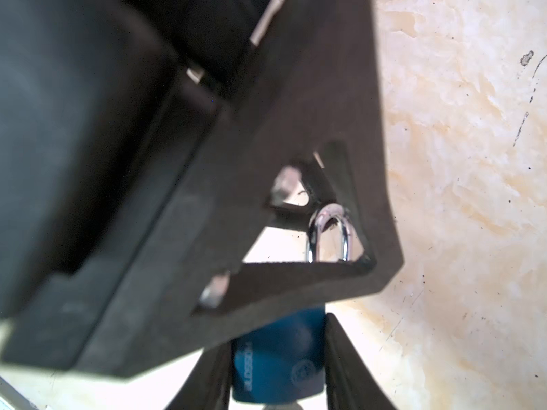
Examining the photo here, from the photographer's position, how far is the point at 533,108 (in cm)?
24.8

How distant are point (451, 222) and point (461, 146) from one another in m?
0.078

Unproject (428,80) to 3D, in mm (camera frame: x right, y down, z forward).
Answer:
(170, -129, 249)

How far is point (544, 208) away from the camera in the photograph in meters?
0.236

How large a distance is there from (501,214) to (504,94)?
0.127m

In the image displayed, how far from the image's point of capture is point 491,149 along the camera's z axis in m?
0.242

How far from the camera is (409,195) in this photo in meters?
0.234

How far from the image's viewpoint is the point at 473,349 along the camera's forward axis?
0.720 feet

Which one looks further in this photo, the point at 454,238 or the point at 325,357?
the point at 454,238

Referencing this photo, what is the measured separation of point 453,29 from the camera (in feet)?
0.842

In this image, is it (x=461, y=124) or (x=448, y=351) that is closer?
(x=448, y=351)

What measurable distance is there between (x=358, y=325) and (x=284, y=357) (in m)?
0.172

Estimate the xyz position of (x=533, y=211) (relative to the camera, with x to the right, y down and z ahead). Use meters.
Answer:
(0.269, 0.006, 0.236)

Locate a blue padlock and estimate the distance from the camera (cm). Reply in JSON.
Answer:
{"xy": [279, 366], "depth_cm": 7.6}

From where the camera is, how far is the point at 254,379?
7.6cm

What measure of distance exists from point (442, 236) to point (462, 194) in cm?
4.8

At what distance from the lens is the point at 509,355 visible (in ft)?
0.721

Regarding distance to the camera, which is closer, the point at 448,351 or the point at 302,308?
the point at 302,308
